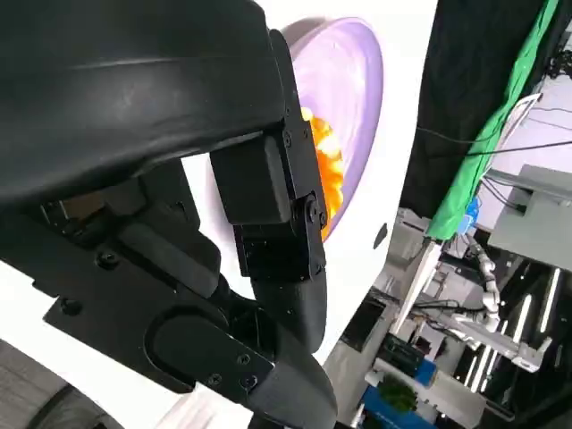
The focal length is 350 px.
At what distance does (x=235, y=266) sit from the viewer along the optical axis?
10.93 inches

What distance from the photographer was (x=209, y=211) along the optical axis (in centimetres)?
22.0
